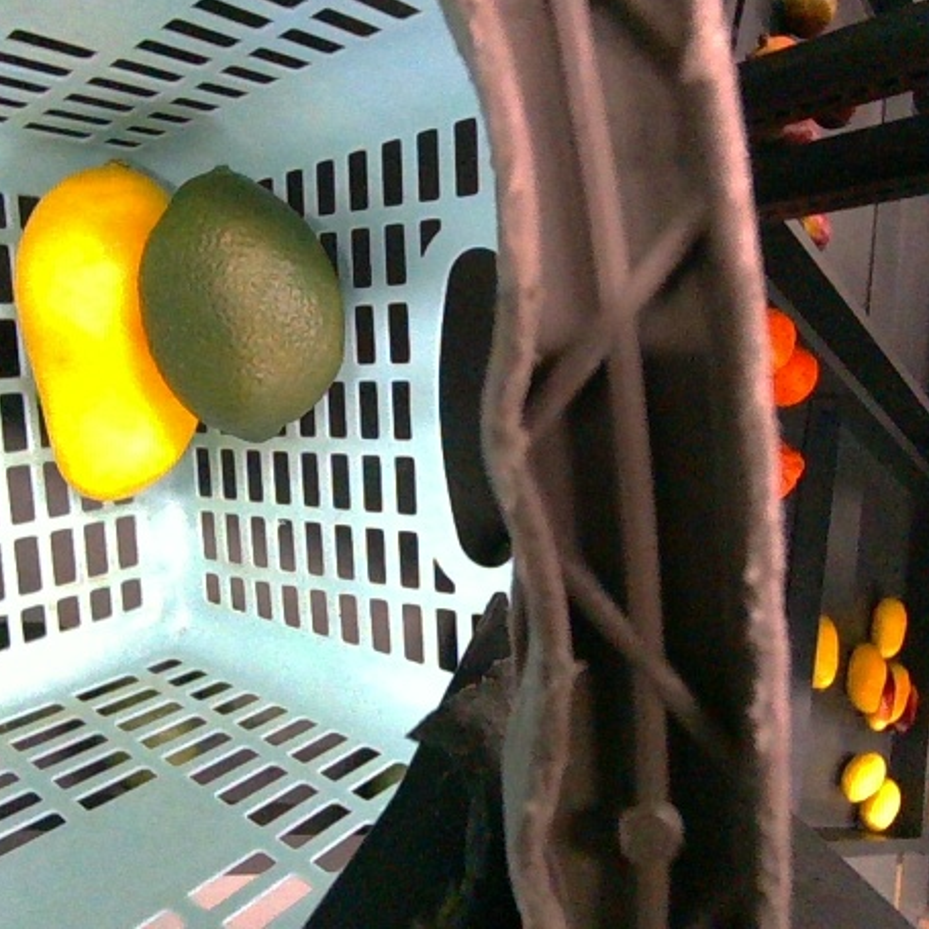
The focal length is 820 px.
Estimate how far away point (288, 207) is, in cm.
27.5
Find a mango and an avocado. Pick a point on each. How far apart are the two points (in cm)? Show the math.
Mango: at (99, 337), depth: about 25.4 cm
Avocado: at (243, 299), depth: about 24.8 cm
Difference across the image: about 4.9 cm
Depth difference = 25.4 - 24.8 = 0.6 cm
Total distance = sqrt(difference across the image^2 + depth difference^2) = sqrt(4.9^2 + 0.6^2) = 4.9 cm
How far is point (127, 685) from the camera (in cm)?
31.2
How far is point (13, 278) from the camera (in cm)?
28.0
